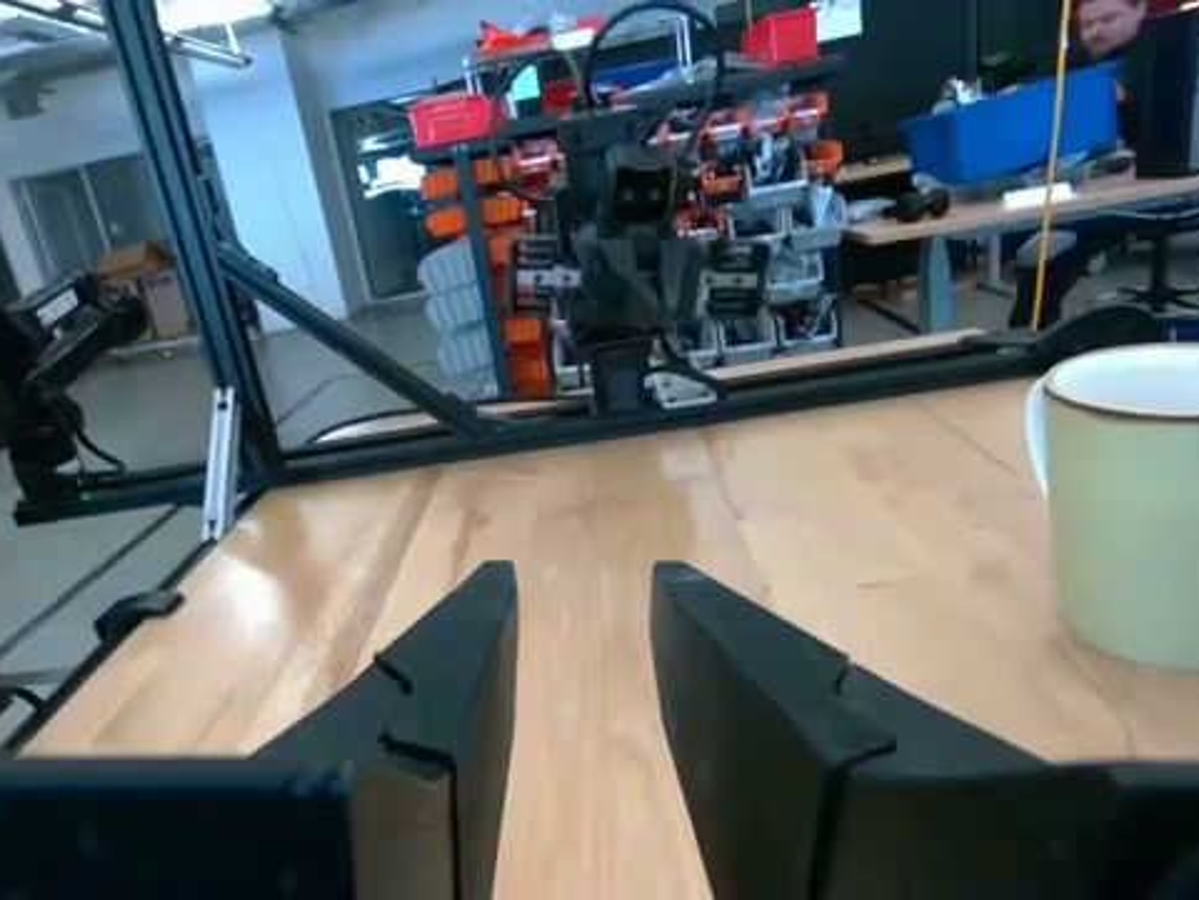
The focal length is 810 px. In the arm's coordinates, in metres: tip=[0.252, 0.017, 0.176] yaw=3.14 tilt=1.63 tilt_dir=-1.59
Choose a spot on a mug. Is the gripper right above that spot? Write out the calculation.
Mug: pixel (1160, 421)
Spot straight below the gripper: below the picture
Gap right in the picture ≈ 0.227 m
Gap up in the picture ≈ 0.189 m
Picture right, in the arm's axes = (cos(yaw), sin(yaw)) = (cos(3.14), sin(3.14)) = (-1.000, 0.002)
Picture up, in the arm's axes = (-sin(yaw), cos(yaw)) = (-0.002, -1.000)
Move = gap right × picture right + gap up × picture up = 0.227 × (-1.000, 0.002) + 0.189 × (-0.002, -1.000) = (-0.227, -0.189) m
Goal = tip + move = (0.252, 0.017) + (-0.227, -0.189) = (0.025, -0.172) m
Distance to move = √((-0.227)² + (-0.189)²) = 0.295 m
Lined up (within 0.02 m)? 0.295 ≥ 0.02, so no
